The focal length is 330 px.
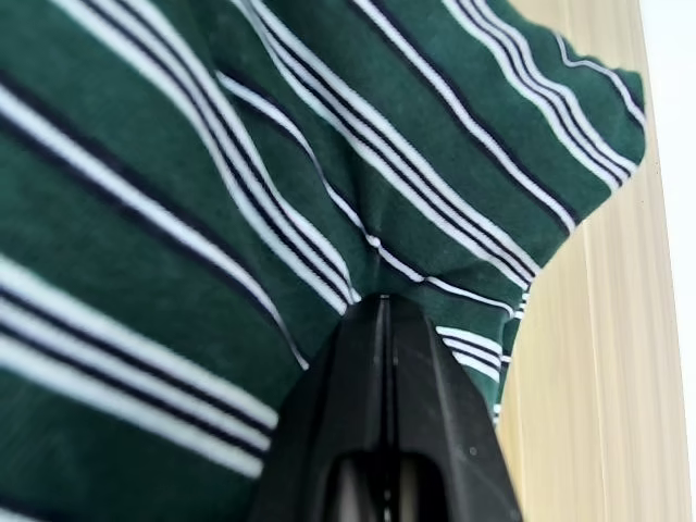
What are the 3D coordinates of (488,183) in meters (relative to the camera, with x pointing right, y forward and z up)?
(0.040, 0.097, 0.028)

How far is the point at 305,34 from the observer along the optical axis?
0.253ft

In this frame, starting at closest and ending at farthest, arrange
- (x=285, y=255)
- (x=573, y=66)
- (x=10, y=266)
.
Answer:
(x=10, y=266) < (x=285, y=255) < (x=573, y=66)

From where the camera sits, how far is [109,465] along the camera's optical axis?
0.182 ft

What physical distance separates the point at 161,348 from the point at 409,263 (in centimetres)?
6.5

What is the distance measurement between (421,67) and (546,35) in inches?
1.84

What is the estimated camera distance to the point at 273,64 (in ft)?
0.247

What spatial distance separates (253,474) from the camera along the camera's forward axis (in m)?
0.065

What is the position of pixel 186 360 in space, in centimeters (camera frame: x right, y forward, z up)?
(-3.2, 6.3, -1.5)

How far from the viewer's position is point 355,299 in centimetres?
9.1

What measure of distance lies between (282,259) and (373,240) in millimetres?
27

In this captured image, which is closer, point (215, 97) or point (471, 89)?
point (215, 97)

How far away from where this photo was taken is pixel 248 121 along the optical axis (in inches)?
2.88

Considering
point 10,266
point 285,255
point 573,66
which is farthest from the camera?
point 573,66

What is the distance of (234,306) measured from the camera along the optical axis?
6.7cm

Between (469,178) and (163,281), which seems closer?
(163,281)

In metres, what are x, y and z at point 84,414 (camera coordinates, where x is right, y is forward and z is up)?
(-0.044, 0.054, -0.022)

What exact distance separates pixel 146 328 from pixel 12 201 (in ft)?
0.089

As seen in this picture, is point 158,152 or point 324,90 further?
point 324,90

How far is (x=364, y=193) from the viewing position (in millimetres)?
89

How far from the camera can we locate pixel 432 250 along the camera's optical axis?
0.097 metres

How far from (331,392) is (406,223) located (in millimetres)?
52

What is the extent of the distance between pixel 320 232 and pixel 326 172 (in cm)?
1.7
